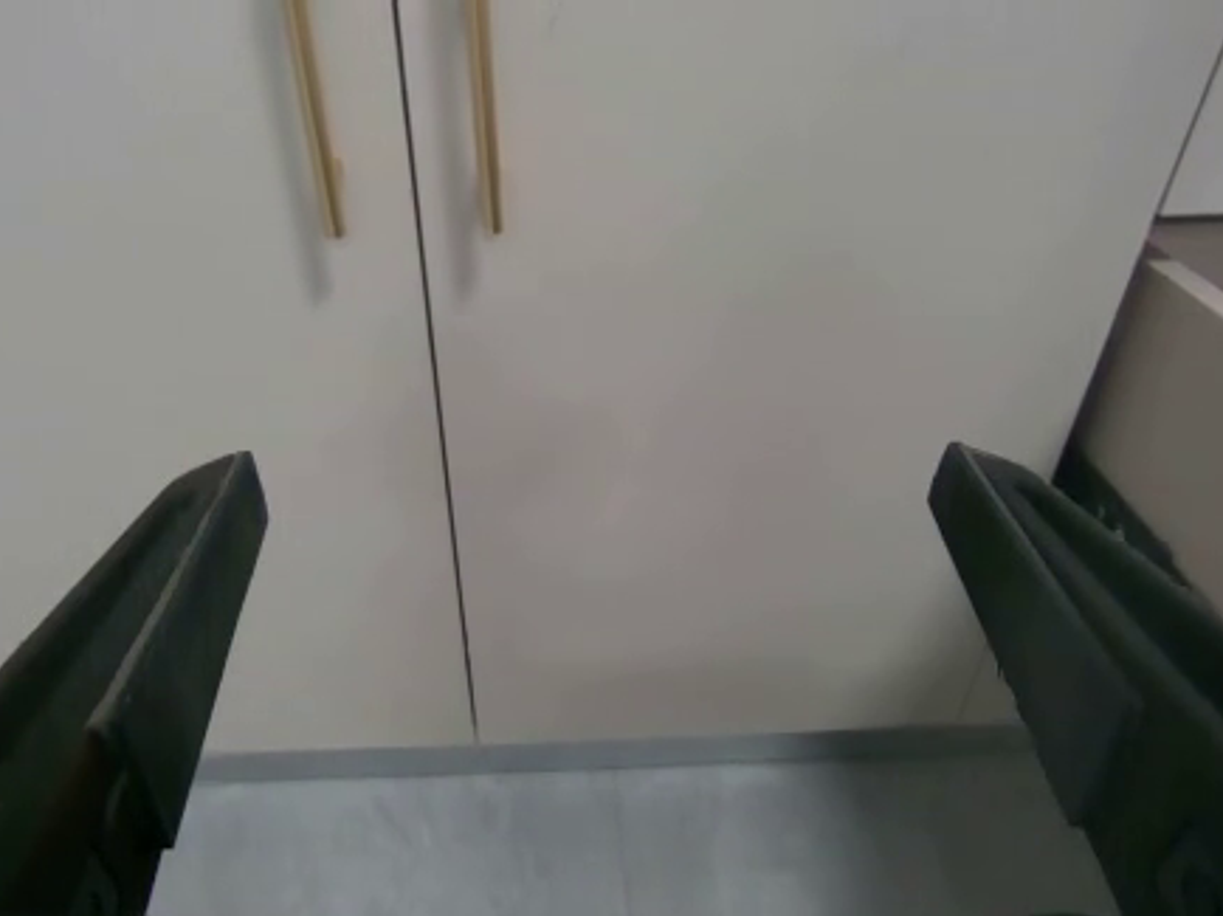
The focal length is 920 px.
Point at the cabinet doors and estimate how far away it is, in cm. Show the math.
Pixel: (767, 367)
Opposite edges: (441, 370), (1091, 370)
Span in pixels = 1091 - 441 = 650 px
True span: about 39.8 cm
Distance = focal length * true span / span in pixels = 920 * 39.8 / 650 = 56.3 cm
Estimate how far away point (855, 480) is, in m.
0.601
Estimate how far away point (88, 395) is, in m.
0.525
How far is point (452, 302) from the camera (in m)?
0.503
